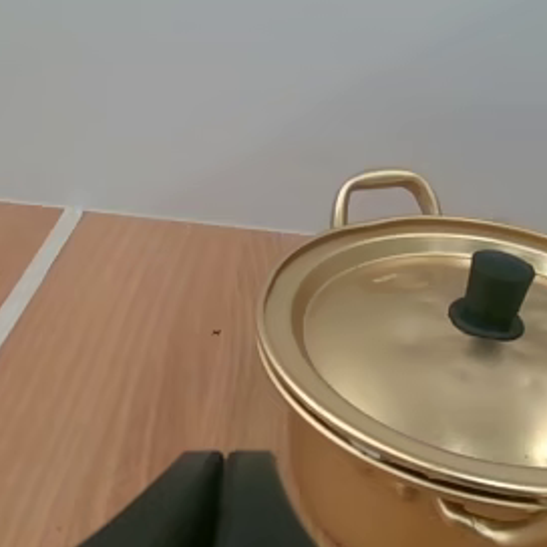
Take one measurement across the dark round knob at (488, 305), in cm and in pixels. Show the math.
Actual size ≈ 3.0 cm
Edge pixels: (483, 336), (499, 251)
Apparent size = √((499 − 483)² + (336 − 251)²) = 86 px
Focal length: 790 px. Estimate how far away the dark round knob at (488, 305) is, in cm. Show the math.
Depth = focal length × actual size / apparent size = 790 × 3.0 / 86 = 27.6 cm
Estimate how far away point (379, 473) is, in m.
0.235
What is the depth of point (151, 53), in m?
0.439
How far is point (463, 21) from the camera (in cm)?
42.3
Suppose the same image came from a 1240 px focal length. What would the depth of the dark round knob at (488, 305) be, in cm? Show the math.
Depth = focal length × actual size / apparent size = 1240 × 3.0 / 86 = 43.3 cm
